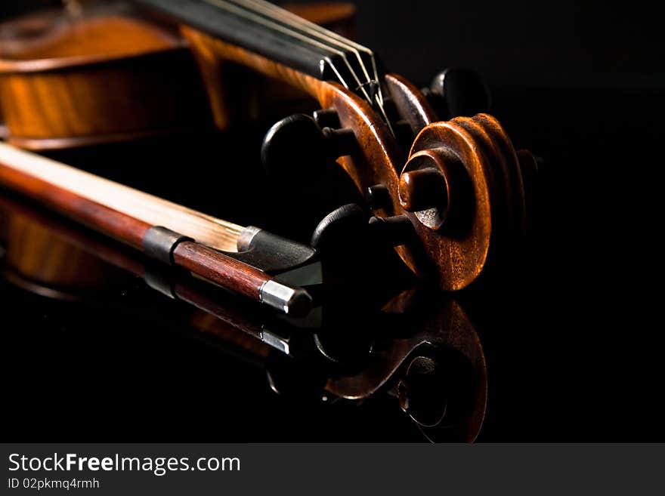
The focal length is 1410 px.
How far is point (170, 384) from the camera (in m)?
0.433
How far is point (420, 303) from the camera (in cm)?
46.7
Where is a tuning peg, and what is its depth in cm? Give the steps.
Location: (304, 143)
Edges: (261, 150), (354, 135)
Apparent span = √((354 − 261)² + (150 − 135)²) = 94 px
Actual span ≈ 3.3 cm
Distance = focal length × actual span ÷ apparent span = 1410 × 3.3 ÷ 94 = 49.5 cm
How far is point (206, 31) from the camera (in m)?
0.647
